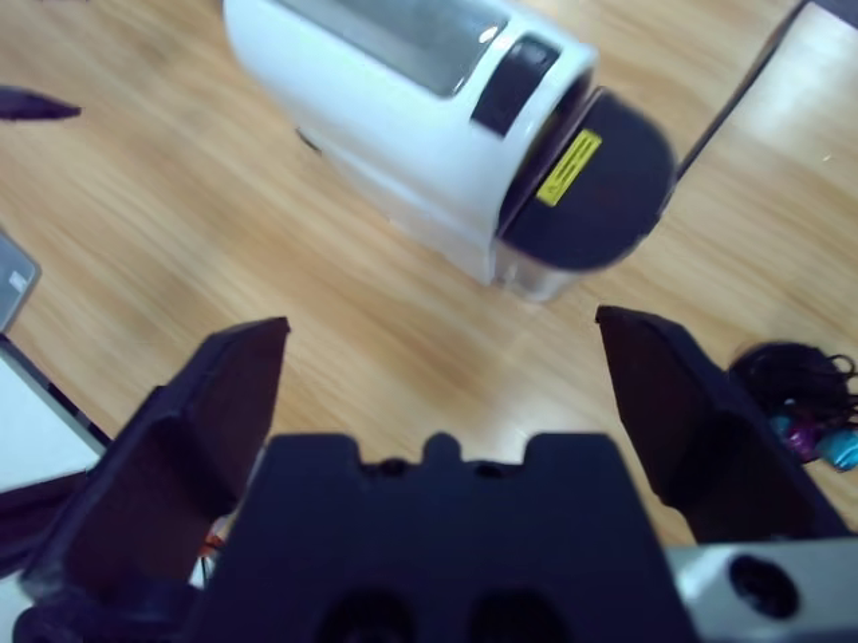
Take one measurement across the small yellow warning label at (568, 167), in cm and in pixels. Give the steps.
Actual span ≈ 4.7 cm
Endpoints: (544, 201), (594, 133)
Apparent span = √((594 − 544)² + (201 − 133)²) = 84 px
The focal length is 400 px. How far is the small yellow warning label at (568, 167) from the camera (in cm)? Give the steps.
Distance from the camera = focal length × actual span / apparent span = 400 × 4.7 / 84 = 22.4 cm
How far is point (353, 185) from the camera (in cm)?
40.1
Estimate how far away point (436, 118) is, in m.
0.193
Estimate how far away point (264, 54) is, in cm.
22.3
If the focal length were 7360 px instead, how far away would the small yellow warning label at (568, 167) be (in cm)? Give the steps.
Distance from the camera = focal length × actual span / apparent span = 7360 × 4.7 / 84 = 411.8 cm
